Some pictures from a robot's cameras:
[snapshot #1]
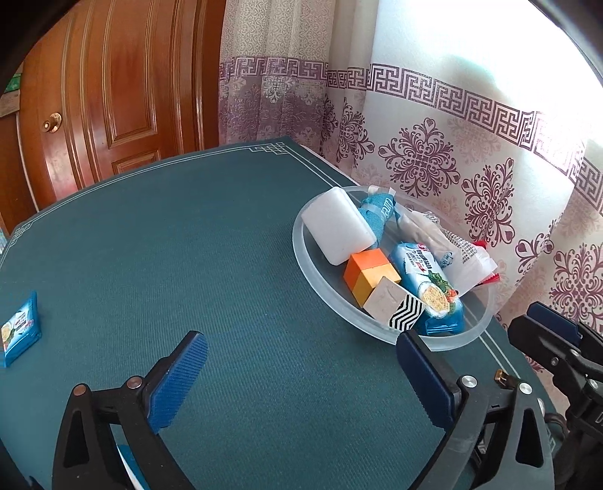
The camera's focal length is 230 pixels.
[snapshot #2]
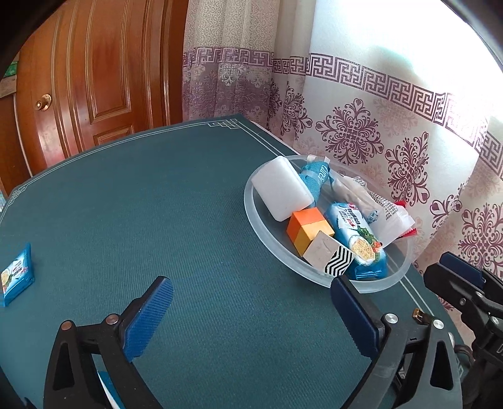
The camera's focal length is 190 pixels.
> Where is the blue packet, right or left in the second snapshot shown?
right
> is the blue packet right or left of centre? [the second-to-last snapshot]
right
